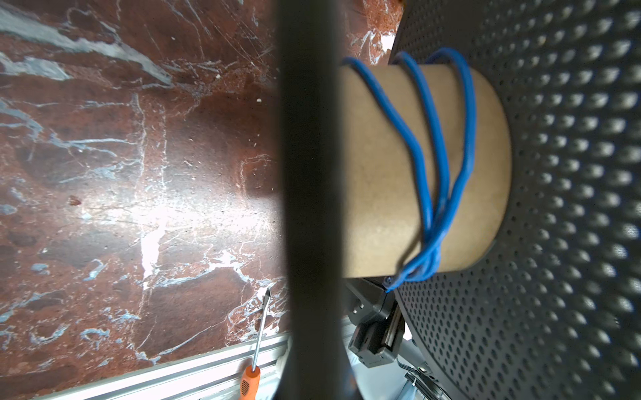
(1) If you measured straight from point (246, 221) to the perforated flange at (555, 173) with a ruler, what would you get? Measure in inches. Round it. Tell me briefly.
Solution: The perforated flange at (555, 173) lies at a distance from point (246, 221) of about 8 inches.
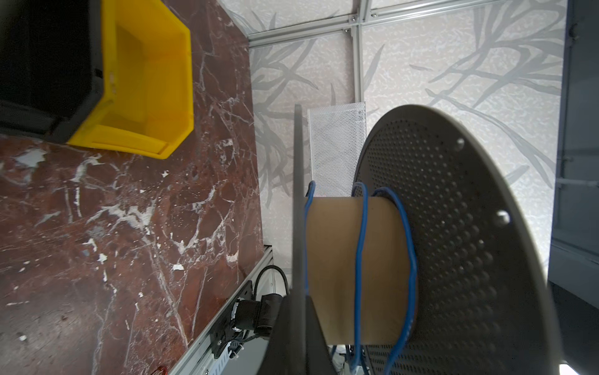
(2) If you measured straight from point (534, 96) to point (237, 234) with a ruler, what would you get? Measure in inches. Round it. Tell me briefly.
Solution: Point (237, 234) lies at a distance from point (534, 96) of about 38 inches.
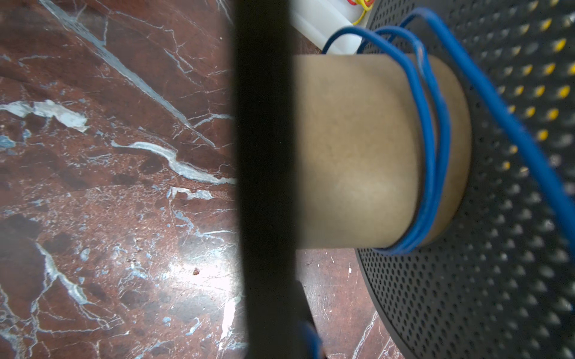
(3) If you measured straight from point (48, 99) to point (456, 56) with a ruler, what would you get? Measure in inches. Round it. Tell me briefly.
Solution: Point (456, 56) lies at a distance from point (48, 99) of about 10 inches.
